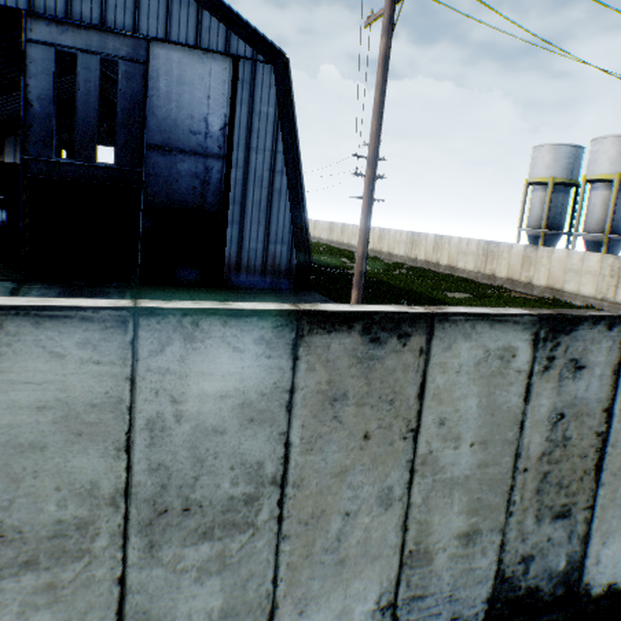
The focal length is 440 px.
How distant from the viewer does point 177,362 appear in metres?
3.14

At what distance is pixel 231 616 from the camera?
3815mm

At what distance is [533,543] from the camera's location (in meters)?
5.00

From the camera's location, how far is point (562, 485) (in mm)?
4967

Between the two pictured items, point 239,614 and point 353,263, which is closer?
point 239,614

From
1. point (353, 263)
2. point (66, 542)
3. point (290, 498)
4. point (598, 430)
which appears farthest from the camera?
point (353, 263)

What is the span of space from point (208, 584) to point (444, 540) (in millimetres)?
2253

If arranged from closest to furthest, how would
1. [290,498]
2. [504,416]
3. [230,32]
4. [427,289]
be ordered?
[290,498], [504,416], [230,32], [427,289]

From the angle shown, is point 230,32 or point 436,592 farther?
point 230,32

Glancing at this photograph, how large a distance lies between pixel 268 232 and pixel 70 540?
740 inches

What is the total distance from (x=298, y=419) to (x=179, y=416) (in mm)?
937

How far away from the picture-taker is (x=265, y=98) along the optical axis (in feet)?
64.1

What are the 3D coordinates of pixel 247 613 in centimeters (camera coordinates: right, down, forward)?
(-53, 247, 387)

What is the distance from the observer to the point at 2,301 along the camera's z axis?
2709mm

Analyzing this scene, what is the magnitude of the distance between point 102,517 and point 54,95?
1878 centimetres

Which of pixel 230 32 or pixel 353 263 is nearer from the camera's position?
pixel 230 32

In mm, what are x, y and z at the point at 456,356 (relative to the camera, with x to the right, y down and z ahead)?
(1299, 388, 4046)

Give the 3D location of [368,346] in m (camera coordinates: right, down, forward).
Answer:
(0.47, 0.28, 3.69)

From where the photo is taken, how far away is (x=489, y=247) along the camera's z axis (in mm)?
37425

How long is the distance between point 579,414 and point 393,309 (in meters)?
2.58

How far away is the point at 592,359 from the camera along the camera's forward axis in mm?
4702

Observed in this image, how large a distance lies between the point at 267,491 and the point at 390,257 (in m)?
49.5

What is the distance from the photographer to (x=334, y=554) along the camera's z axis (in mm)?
4058
